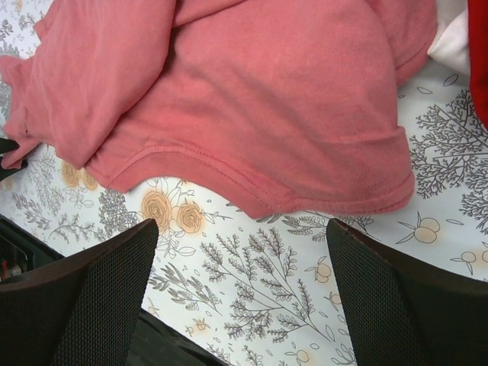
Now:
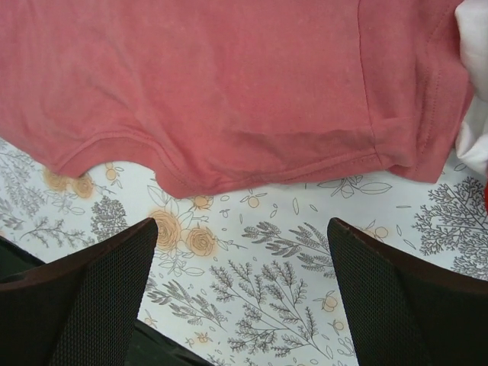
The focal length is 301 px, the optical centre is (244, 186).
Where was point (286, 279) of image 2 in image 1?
[274, 248]
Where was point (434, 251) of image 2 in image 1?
[435, 191]
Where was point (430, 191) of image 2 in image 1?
[418, 118]
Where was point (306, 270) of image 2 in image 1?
[293, 235]
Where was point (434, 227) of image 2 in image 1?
[430, 161]
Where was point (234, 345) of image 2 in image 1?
[231, 330]
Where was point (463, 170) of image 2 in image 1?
[455, 83]
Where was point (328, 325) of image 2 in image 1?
[324, 300]
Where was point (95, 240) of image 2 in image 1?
[103, 230]
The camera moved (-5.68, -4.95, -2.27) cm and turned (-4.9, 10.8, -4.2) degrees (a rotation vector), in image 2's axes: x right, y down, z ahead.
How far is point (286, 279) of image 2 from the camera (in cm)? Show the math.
In image 1: (274, 248)
Lens distortion: small
Corrected for the turn = (274, 248) rotated by (4.9, -10.8, 4.2) degrees = (213, 221)
Shift in x = 213 - 286 = -73 px
Pixels from centre = 213 - 244 = -31 px
Depth = (focal length * move right - pixels from centre * move ahead) / shift = (301 * (-5.68) - (-31) * (-2.27)) / (-73) = (-1709.68 - 70.37) / (-73) = -1780.05 / (-73) = 24.4 cm
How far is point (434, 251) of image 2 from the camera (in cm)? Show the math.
In image 1: (435, 191)
Lens distortion: small
Corrected for the turn = (435, 191) rotated by (4.9, -10.8, 4.2) degrees = (363, 177)
Shift in y = 177 - 251 = -74 px
Pixels from centre = 177 - 186 = -9 px
Depth = (focal length * move down - pixels from centre * move ahead) / shift = (301 * (-4.95) - (-9) * (-2.27)) / (-74) = (-1489.95 - 20.43) / (-74) = -1510.38 / (-74) = 20.4 cm
